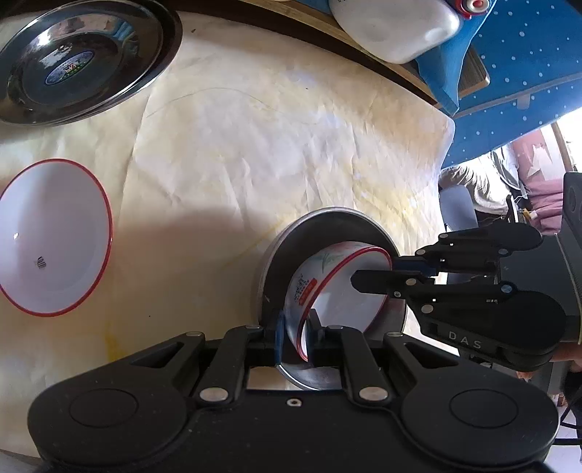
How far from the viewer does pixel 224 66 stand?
197mm

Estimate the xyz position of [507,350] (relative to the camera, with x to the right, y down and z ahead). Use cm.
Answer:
(10.2, 4.8, 9.5)

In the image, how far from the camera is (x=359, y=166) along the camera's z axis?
0.26 m

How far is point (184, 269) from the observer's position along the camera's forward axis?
16.6cm

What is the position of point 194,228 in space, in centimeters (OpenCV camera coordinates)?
(-6.7, -1.4, 17.2)

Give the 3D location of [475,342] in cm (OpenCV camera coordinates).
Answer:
(9.0, 4.6, 10.9)

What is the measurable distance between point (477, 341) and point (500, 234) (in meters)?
0.10

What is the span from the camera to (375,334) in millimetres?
195

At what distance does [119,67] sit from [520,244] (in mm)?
327

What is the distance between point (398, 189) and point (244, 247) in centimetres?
18.8

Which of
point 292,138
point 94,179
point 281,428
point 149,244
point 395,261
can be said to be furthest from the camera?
point 292,138

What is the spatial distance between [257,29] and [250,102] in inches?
3.66

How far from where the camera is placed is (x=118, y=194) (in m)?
0.15

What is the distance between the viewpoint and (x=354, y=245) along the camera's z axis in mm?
165

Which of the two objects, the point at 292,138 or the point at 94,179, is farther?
the point at 292,138

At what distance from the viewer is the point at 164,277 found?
0.519 ft

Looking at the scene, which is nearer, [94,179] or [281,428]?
[281,428]

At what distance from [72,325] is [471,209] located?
132.7cm

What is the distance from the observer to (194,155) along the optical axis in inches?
6.99

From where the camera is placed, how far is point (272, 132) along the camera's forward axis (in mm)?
213

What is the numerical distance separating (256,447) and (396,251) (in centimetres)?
17.8

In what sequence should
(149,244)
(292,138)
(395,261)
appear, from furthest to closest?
(292,138), (395,261), (149,244)

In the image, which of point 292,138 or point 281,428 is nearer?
point 281,428
